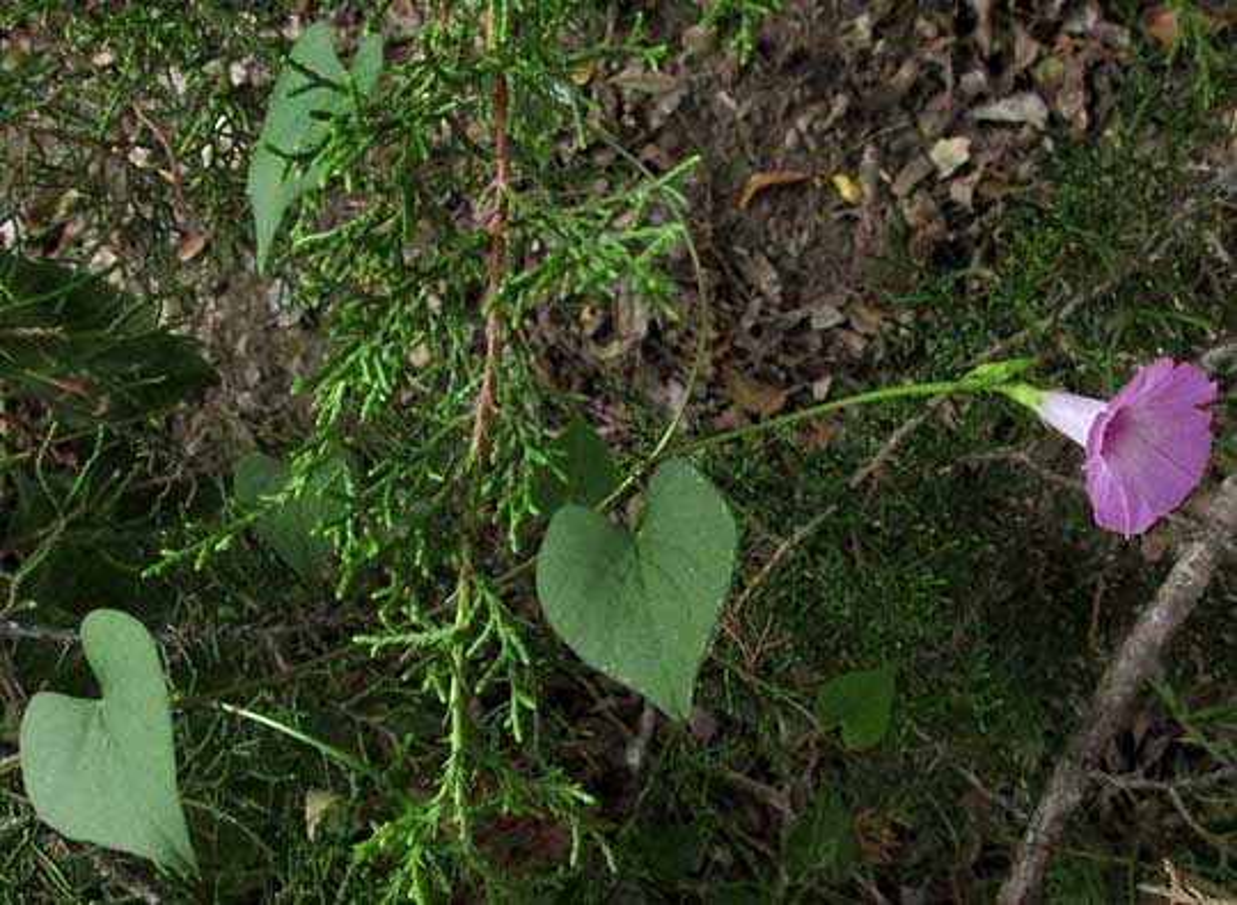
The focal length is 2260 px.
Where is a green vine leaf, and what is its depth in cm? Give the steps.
Pixel: (111, 750)
Edges: (95, 610), (122, 851)
Size in the image = sqrt((122 - 95)**2 + (851 - 610)**2) = 243 px
True size ~ 5.8 cm
Distance from the camera = focal length * true size / size in the image = 2260 * 5.8 / 243 = 53.9 cm
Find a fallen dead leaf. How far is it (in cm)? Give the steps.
Pixel: (1015, 111)
Edges: (972, 111), (1048, 108)
Size in the image = sqrt((1048 - 972)**2 + (111 - 108)**2) = 76 px
True size ~ 3.6 cm
Distance from the camera = focal length * true size / size in the image = 2260 * 3.6 / 76 = 107.1 cm
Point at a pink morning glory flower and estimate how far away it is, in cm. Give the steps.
Pixel: (1137, 441)
Edges: (1009, 395), (1210, 438)
Size in the image = sqrt((1210 - 1009)**2 + (438 - 395)**2) = 206 px
True size ~ 4.9 cm
Distance from the camera = focal length * true size / size in the image = 2260 * 4.9 / 206 = 53.8 cm
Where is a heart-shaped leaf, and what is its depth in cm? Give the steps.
Pixel: (642, 585)
Edges: (615, 677), (679, 461)
Size in the image = sqrt((679 - 615)**2 + (677 - 461)**2) = 225 px
True size ~ 5.1 cm
Distance from the camera = focal length * true size / size in the image = 2260 * 5.1 / 225 = 51.2 cm
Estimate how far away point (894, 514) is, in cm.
77.6
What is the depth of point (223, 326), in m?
1.04
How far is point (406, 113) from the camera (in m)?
0.54
